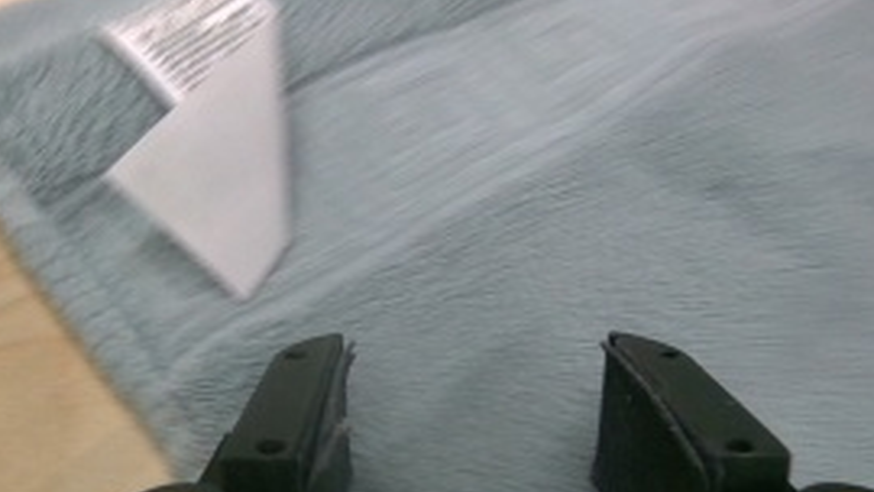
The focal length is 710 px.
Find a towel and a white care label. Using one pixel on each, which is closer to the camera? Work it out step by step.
Towel: pixel (739, 160), depth ~ 18.2 cm
White care label: pixel (199, 176), depth ~ 13.5 cm
Comparison: 13.5 < 18.2
Closer to the camera: white care label
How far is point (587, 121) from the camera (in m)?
0.177
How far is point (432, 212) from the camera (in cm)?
14.7
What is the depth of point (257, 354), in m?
0.113
